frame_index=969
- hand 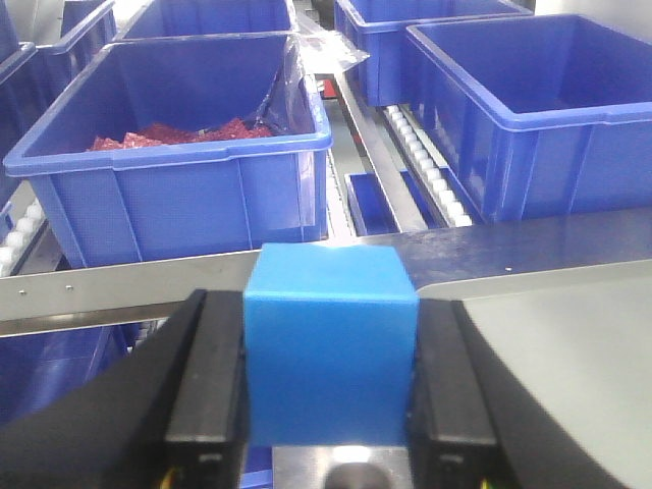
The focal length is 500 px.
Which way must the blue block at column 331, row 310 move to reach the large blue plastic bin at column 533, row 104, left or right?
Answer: Right
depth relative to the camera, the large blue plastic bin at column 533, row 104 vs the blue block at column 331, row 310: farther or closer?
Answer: Farther
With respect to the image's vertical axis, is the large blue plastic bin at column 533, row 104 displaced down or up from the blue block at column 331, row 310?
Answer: Up
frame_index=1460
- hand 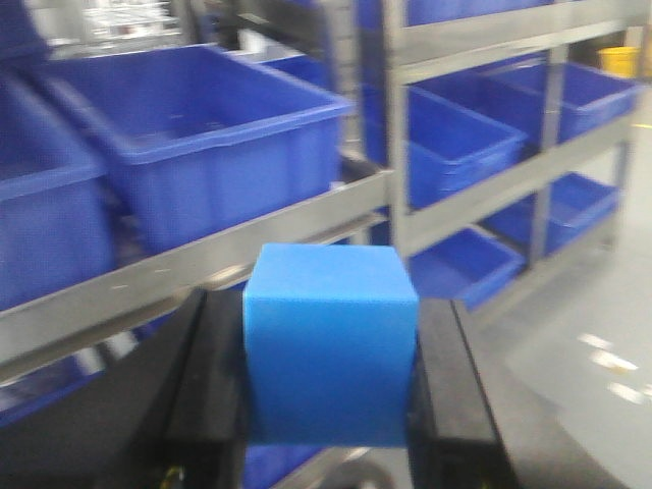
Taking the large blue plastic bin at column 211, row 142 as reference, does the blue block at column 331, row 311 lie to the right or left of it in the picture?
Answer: Right
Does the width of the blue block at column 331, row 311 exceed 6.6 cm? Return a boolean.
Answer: False
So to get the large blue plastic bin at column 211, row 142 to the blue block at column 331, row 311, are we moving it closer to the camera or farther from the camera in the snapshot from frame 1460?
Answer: Closer
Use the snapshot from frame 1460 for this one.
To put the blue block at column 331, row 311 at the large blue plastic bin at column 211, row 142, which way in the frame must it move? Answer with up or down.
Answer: Up
